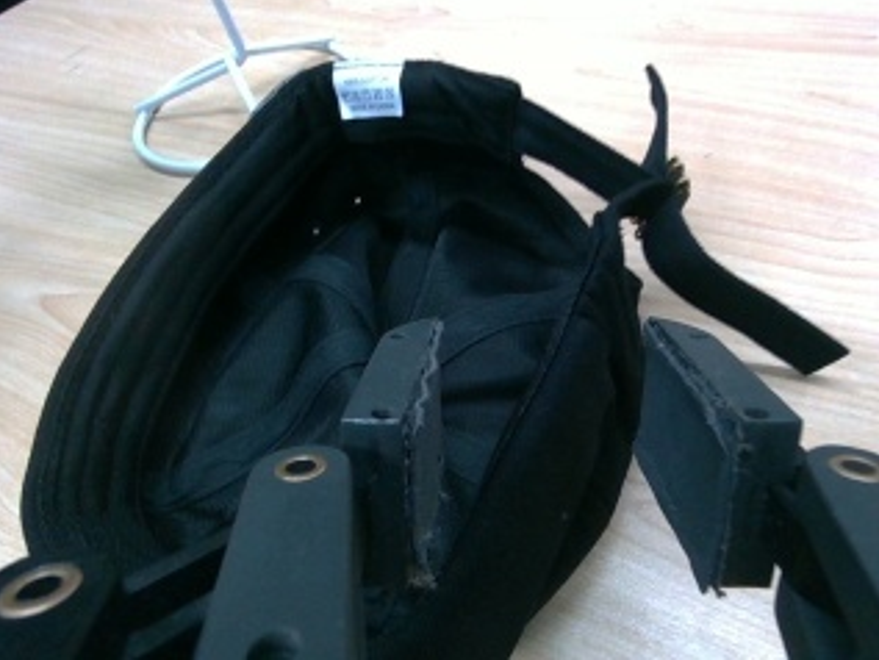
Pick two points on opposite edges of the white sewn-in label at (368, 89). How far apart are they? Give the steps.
Actual size: about 1.8 cm
Edge pixels: (368, 62), (368, 117)
Size in the image = 117 - 62 = 55 px
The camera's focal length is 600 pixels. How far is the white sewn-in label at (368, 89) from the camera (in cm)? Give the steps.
Depth = focal length * actual size / size in the image = 600 * 1.8 / 55 = 19.6 cm
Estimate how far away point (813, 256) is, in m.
0.219
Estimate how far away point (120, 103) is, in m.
0.374
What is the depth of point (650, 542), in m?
0.164
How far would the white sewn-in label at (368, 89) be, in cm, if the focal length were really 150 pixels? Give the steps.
Depth = focal length * actual size / size in the image = 150 * 1.8 / 55 = 4.9 cm
